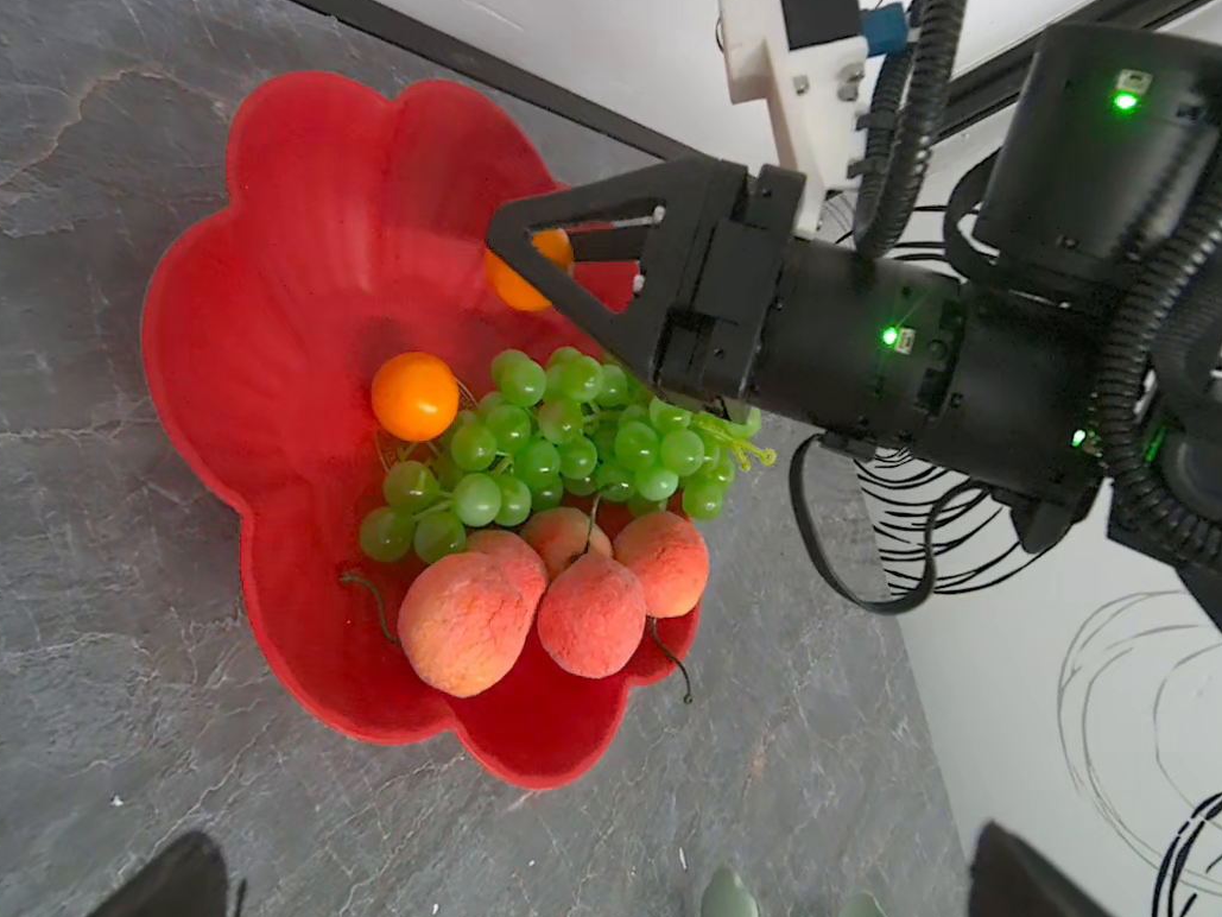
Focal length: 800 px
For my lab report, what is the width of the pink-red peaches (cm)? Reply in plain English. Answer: Looks like 4.1 centimeters.
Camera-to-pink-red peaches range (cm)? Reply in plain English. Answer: Depth: 24.9 centimeters.
